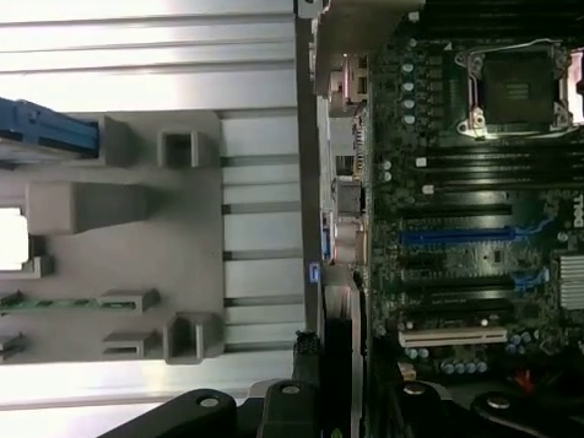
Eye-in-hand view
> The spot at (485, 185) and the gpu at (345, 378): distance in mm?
roughly 296 mm
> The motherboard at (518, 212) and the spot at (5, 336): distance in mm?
roughly 434 mm
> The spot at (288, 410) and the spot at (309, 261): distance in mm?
roughly 304 mm
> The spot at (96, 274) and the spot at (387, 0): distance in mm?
roughly 366 mm
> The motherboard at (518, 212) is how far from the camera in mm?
roughly 387 mm
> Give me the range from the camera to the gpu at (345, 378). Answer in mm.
roughly 136 mm
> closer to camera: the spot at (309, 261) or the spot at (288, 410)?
the spot at (288, 410)
